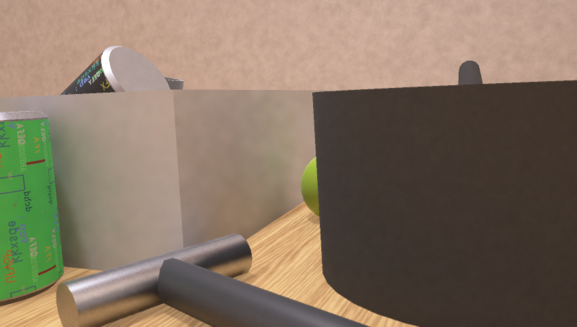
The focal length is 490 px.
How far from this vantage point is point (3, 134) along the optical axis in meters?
0.274

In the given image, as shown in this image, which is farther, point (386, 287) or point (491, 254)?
point (386, 287)

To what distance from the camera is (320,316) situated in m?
0.197

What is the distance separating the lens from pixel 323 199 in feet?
0.957

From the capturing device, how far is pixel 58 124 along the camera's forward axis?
13.14 inches

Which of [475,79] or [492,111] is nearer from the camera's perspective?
[492,111]

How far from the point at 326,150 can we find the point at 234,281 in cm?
8.9

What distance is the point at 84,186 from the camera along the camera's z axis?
1.094 ft

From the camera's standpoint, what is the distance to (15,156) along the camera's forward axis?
0.919 ft

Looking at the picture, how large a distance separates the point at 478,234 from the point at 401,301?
2.06 inches

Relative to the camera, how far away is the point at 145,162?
0.314 metres

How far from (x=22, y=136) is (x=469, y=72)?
38.0 cm

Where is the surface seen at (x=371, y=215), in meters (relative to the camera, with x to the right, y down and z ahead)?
(0.042, 0.026, 0.249)

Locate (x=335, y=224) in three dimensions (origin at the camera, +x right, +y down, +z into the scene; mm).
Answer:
(26, 34, 277)

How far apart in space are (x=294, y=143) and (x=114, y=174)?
0.223m

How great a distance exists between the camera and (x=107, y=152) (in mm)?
323

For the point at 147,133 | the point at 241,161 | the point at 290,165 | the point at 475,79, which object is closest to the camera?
the point at 147,133
